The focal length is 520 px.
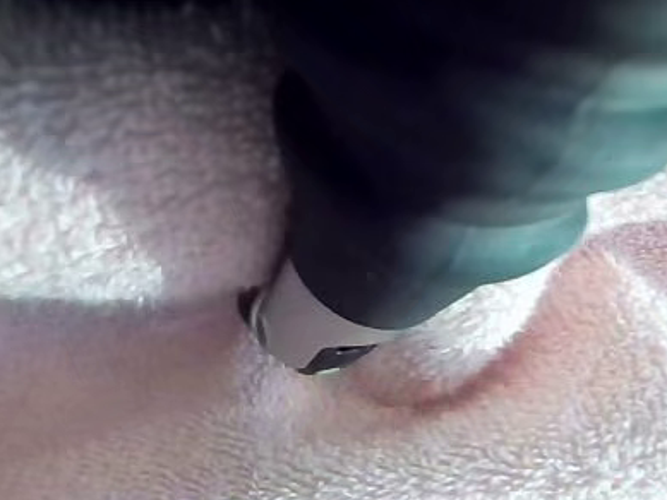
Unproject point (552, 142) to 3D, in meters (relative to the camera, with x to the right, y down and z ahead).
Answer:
(0.029, -0.014, 0.073)

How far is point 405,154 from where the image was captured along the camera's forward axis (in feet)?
0.259

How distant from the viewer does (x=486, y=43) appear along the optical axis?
65mm

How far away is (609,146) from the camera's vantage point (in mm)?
72

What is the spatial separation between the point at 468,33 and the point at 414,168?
0.069ft

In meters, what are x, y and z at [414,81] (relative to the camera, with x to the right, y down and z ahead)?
(0.011, -0.023, 0.072)

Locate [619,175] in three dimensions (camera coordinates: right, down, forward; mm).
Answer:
(40, -11, 77)

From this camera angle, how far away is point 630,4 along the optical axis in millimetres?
56

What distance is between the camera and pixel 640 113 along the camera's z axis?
6.8 centimetres

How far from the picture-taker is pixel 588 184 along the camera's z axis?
7.9cm

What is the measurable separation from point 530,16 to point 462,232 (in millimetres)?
34

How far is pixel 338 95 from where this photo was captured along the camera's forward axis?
0.080m

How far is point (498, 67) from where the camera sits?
0.066 metres

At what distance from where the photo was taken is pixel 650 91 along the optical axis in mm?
65
